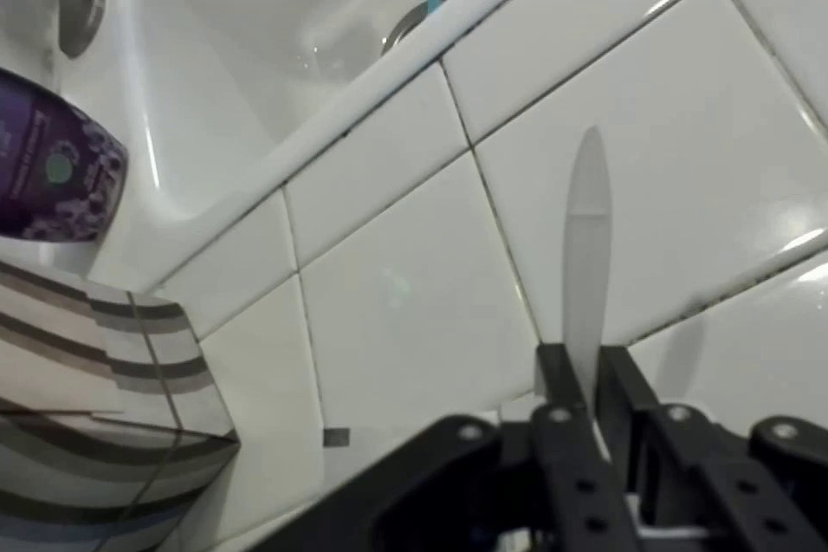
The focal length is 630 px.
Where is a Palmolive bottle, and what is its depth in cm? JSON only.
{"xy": [15, 144], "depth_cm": 40.4}
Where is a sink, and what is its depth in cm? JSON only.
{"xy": [201, 112], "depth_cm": 54.2}
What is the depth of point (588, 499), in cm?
9.4
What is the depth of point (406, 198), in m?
0.298
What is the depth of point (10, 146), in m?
0.402
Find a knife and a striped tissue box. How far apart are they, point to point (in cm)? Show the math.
Knife: pixel (587, 252), depth ≈ 16.4 cm
Striped tissue box: pixel (44, 451), depth ≈ 25.3 cm
Difference in the image plane ≈ 21.2 cm
Depth difference = 25.3 − 16.4 = 8.9 cm
Total distance = √(difference in the image plane² + depth difference²) = √(21.2² + 8.9²) = 23.0 cm
